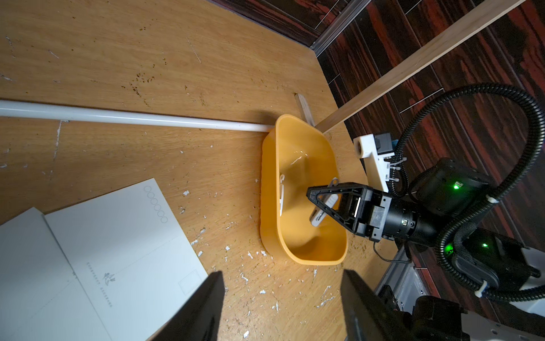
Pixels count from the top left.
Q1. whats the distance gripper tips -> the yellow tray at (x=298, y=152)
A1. about 34.9 centimeters

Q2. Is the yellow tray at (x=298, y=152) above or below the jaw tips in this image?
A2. above

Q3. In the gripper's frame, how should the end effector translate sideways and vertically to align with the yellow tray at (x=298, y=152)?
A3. 4.3 centimeters to the right / 6.7 centimeters down

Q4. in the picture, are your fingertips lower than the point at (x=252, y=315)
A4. no

